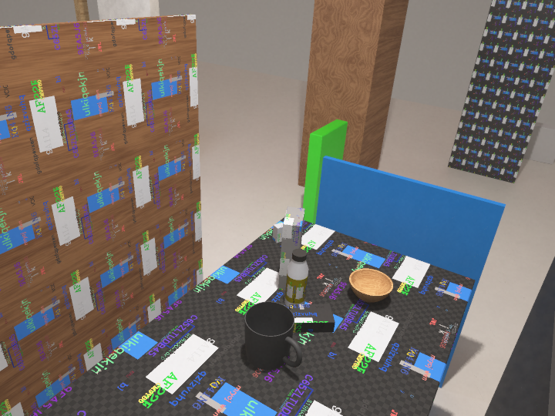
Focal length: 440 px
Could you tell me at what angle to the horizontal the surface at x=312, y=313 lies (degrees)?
0°

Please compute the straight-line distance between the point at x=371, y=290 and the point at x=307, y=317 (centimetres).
20.0 cm

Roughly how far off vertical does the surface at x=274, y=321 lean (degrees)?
3°

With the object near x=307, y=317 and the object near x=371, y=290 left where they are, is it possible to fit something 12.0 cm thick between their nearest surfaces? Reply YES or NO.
NO

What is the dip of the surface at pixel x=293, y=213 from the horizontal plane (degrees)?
0°

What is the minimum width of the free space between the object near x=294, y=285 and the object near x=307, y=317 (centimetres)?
1.5 cm

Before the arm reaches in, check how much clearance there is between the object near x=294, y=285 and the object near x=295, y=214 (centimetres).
1.2 cm

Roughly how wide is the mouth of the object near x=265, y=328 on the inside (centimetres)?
8.7 cm

